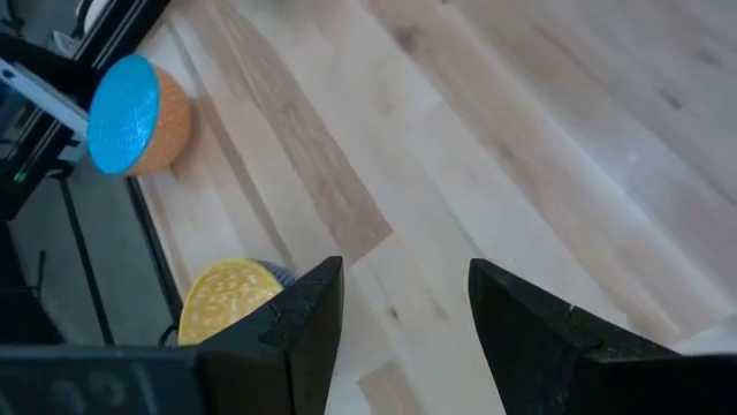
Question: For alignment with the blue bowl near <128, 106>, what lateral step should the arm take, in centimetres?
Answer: 27.1cm left, more or less.

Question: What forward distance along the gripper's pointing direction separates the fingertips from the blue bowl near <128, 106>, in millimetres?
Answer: Something like 306mm.

